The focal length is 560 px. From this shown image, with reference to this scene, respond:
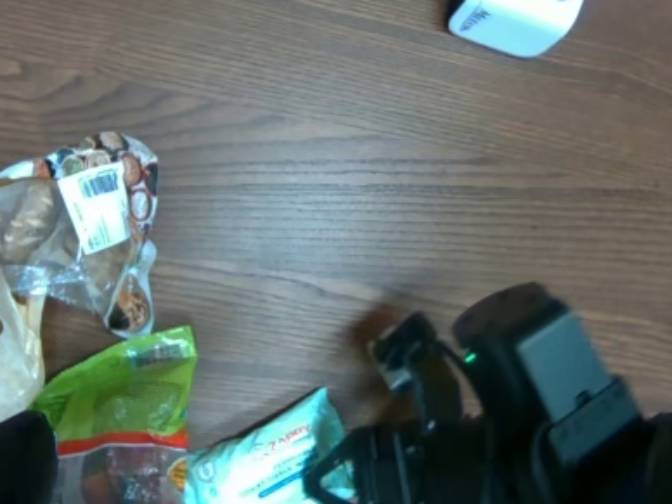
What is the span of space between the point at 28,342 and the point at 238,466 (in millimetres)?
162

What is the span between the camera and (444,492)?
328 mm

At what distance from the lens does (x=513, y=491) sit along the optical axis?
30.3 centimetres

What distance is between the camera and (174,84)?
418 mm

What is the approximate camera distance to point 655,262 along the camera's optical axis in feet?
1.71

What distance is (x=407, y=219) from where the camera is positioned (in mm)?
461

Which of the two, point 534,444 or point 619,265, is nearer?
point 534,444

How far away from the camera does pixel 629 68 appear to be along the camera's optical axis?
20.30 inches

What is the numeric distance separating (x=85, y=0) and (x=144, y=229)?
0.583 feet

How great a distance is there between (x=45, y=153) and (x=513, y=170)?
1.211 feet

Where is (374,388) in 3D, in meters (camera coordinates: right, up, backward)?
(0.032, -0.110, -0.453)

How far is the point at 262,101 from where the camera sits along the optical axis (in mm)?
433

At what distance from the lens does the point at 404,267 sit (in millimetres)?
460

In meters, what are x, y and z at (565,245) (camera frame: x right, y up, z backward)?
(0.204, 0.006, -0.496)

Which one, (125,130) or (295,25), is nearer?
(125,130)

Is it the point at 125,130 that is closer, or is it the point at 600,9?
the point at 125,130

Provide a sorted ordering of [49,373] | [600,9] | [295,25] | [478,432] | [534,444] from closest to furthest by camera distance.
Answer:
[534,444], [478,432], [49,373], [295,25], [600,9]

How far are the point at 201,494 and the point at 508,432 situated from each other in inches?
8.70

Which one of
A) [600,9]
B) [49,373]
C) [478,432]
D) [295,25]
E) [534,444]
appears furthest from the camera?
[600,9]

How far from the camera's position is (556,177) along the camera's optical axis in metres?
0.49

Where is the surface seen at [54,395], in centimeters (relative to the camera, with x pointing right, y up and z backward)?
(-18.2, -9.3, -36.6)

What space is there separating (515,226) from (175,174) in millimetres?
284

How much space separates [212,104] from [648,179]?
15.75 inches
